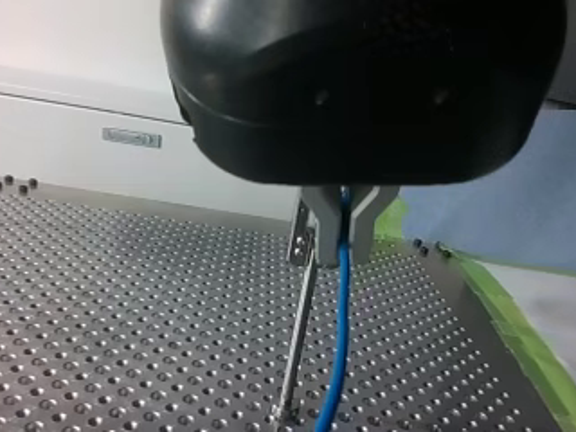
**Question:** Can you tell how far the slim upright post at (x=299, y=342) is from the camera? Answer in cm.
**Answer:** roughly 33.2cm

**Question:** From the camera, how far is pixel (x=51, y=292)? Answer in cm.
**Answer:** roughly 44.4cm

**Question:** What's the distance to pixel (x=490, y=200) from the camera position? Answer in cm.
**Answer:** roughly 96.2cm

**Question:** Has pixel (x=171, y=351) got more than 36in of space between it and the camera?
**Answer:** no

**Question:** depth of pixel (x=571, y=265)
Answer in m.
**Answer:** roughly 0.848m

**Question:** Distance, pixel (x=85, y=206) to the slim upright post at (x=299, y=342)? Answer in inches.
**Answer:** roughly 16.1in

